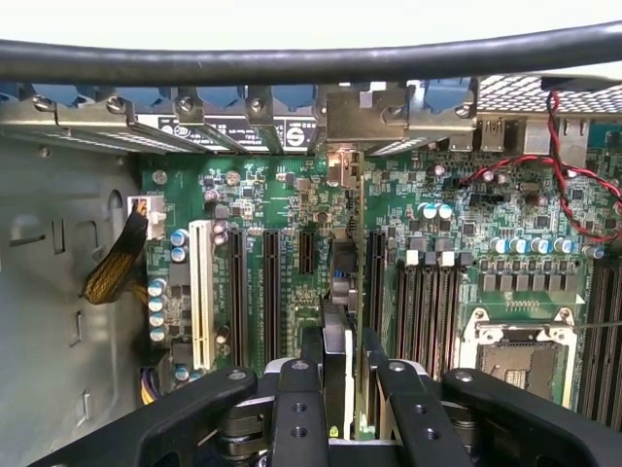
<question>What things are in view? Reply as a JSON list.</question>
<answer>["green circuit board", "metal computer case", "black robot gripper", "thick black cable", "red and black wires", "memory slots", "processor socket", "white expansion slot", "blue-topped capacitors"]</answer>
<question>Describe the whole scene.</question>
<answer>A black gripper reaches into an open metal computer case with a green motherboard inside. The board has several slots, a processor socket and blue-topped capacitors. A thick black cable crosses the top of the view, and thin red and black wires hang at the right.</answer>
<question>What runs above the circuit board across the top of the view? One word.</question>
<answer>Cable</answer>
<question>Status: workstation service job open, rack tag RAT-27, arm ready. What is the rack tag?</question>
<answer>RAT-27</answer>
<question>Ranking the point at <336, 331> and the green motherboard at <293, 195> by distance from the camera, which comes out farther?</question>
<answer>The green motherboard</answer>
